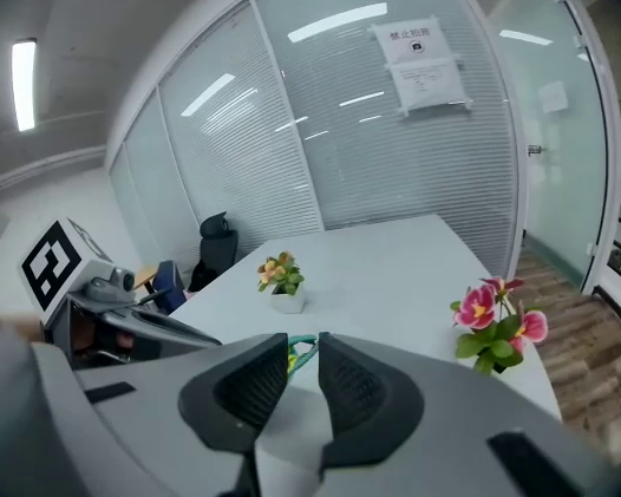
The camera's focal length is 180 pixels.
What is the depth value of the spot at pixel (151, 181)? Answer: 55.4 inches, roughly.
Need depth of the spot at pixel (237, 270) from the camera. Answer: 31.8 inches from the camera.
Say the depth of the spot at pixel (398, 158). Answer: Its depth is about 29.6 inches.
